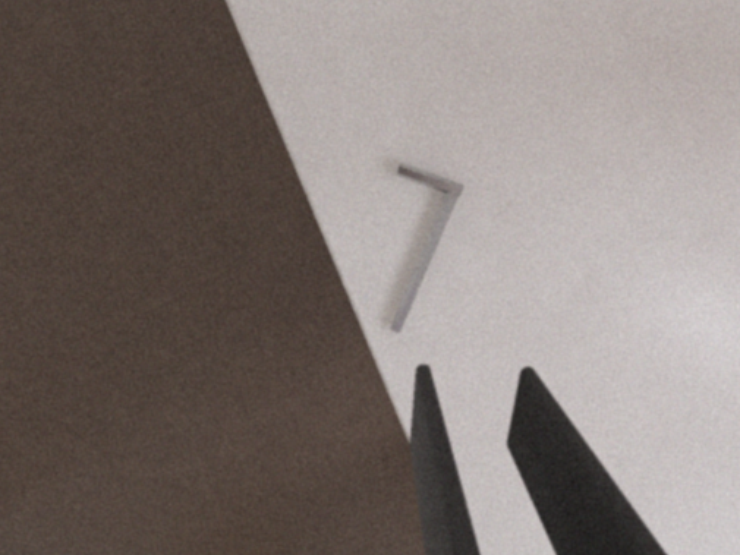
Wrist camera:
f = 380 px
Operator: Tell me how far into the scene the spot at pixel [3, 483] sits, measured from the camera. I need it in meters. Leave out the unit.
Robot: 1.102
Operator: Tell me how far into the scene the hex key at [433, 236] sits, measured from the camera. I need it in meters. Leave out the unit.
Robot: 0.192
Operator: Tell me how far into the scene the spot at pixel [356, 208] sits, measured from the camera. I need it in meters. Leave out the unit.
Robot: 0.191
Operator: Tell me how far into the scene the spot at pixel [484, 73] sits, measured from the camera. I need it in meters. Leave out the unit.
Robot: 0.170
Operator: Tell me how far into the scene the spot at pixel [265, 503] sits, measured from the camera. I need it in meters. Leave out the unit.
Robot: 1.161
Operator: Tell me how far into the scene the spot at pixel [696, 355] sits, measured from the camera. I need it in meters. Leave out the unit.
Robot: 0.231
